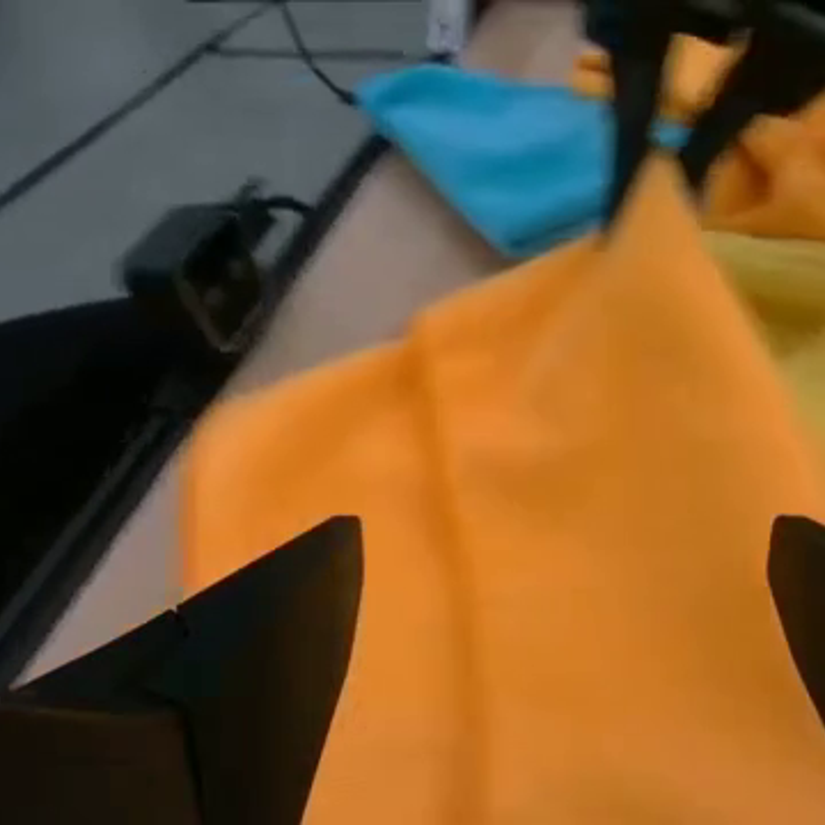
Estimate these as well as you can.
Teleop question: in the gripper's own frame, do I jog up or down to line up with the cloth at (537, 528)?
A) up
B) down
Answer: B
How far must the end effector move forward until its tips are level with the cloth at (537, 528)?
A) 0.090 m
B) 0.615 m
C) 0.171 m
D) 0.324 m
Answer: A
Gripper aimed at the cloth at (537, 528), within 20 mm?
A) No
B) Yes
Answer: A
